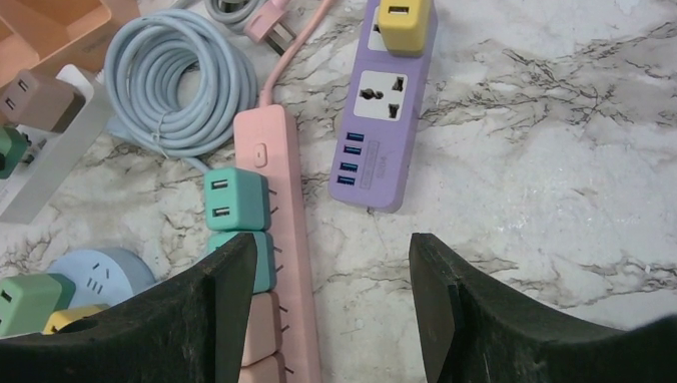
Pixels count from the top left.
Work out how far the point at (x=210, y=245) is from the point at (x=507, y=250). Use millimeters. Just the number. 199
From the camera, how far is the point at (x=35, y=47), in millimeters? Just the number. 390
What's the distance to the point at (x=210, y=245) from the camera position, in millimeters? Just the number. 281
